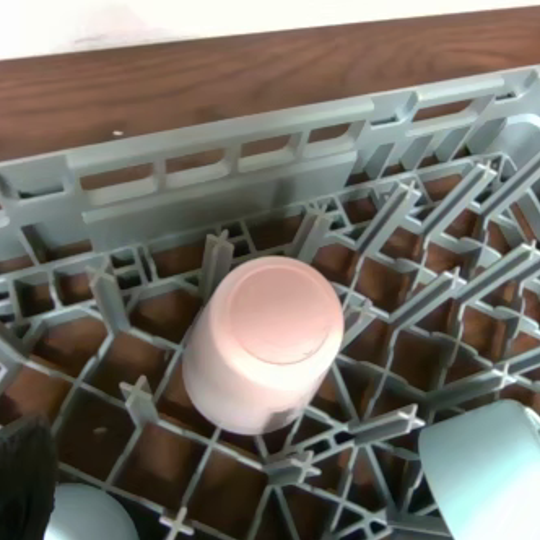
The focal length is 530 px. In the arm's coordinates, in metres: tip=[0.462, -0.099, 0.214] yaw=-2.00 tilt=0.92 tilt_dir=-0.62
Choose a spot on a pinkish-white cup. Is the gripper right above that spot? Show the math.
Pinkish-white cup: pixel (264, 340)
Where the gripper would land: (235, 503)
Error right in the picture ≈ -0.002 m
Error up in the picture ≈ 0.056 m
Picture right, in the arm's axes = (cos(yaw), sin(yaw)) = (cos(-2.00), sin(-2.00)) = (-0.416, -0.909)
Picture up, in the arm's axes = (-sin(yaw), cos(yaw)) = (0.909, -0.416)
Move = error right · picture right + error up · picture up = -0.002 · (-0.416, -0.909) + 0.056 · (0.909, -0.416) = (0.052, -0.021) m
Target = tip + move = (0.462, -0.099) + (0.052, -0.021) = (0.514, -0.120) m
Distance to move = √(0.052² + (-0.021)²) = 0.056 m
Lined up (within 0.02 m)? 0.056 ≥ 0.02, so no
